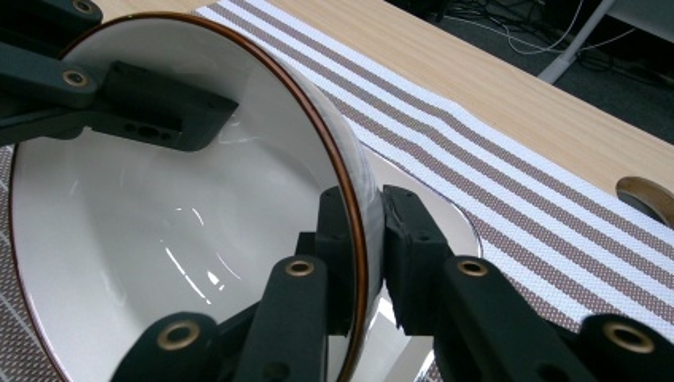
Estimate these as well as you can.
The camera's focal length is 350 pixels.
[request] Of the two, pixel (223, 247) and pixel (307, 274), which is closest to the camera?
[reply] pixel (307, 274)
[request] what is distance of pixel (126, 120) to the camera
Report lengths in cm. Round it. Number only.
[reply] 9
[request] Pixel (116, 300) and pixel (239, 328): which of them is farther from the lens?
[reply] pixel (116, 300)
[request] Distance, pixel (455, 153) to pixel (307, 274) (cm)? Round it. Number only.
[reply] 19
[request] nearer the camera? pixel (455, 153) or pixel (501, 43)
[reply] pixel (455, 153)
